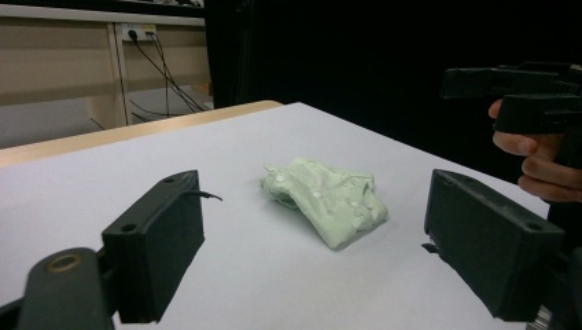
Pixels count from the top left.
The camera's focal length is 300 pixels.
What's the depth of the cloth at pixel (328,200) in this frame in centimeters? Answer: About 33.9 centimeters.
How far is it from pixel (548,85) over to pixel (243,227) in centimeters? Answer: About 29.4 centimeters.
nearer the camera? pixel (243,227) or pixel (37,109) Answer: Pixel (243,227).
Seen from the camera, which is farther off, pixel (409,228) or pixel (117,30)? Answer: Pixel (117,30).
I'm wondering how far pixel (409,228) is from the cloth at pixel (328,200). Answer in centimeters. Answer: About 10.2 centimeters.
